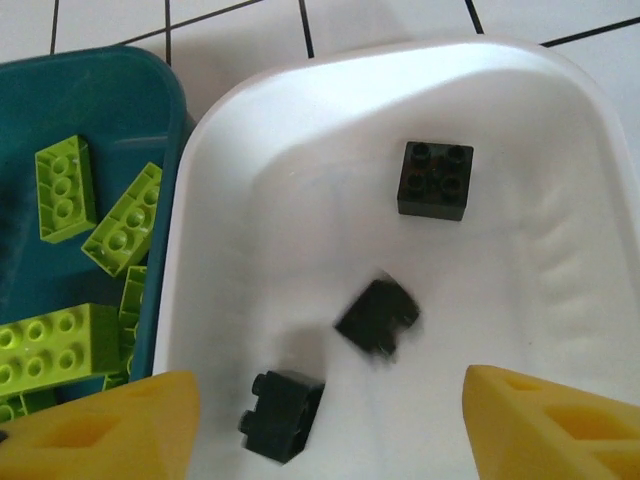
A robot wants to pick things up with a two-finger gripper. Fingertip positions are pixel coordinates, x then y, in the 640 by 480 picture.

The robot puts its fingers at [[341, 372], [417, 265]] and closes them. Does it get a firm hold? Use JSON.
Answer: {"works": true}

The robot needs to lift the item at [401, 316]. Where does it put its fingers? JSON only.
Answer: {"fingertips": [[343, 368], [412, 266]]}

